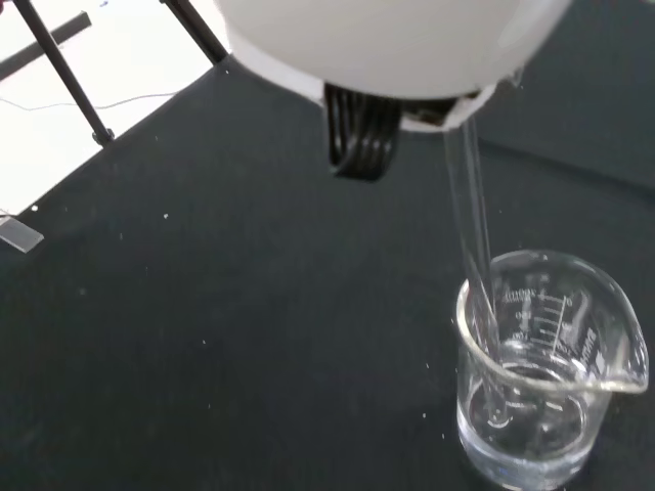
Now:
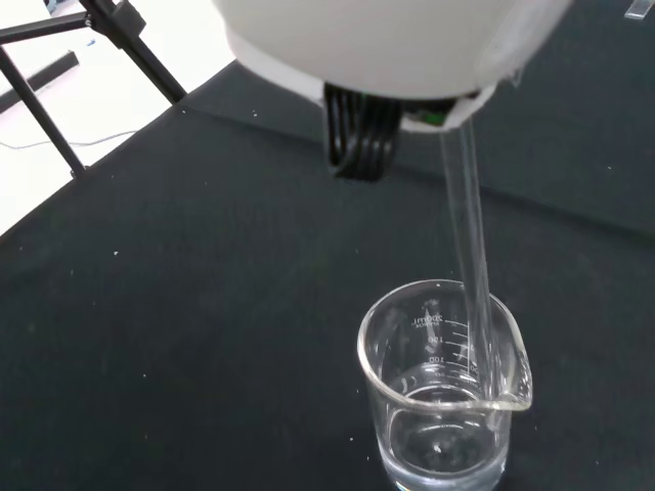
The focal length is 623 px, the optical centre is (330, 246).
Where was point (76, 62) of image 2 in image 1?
[88, 23]
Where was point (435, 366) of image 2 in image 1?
[518, 343]
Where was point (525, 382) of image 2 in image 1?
[640, 361]
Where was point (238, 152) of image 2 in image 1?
[287, 116]
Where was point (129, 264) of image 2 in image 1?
[179, 229]
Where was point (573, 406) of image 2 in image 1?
out of view
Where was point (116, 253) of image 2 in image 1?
[164, 217]
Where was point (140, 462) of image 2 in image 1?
[204, 433]
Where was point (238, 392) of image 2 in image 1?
[302, 363]
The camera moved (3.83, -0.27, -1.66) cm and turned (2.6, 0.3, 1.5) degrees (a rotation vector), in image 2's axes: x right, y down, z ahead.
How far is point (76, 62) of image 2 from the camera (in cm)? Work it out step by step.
Match in image 1: (88, 23)
Lens distortion: small
Without the rotation = (88, 23) rotated by (-2.6, -0.3, -1.5) degrees = (83, 60)
Parallax in x = 83 - 76 = 7 px, too small to triangulate
Depth by eye ≈ 232.4 cm
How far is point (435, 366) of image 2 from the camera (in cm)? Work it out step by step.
Match in image 1: (518, 343)
Lens distortion: small
Without the rotation = (518, 343) rotated by (-2.6, -0.3, -1.5) degrees = (519, 367)
Parallax in x = 519 - 435 = 84 px
Pixels from centre = 519 - 330 = 189 px
Depth = (focal length × move right - pixels from centre × move ahead) / parallax = (623 × 3.83 - 189 × (-1.66)) / 84 = (2386.09 - (-313.74)) / 84 = 2699.83 / 84 = 32.1 cm
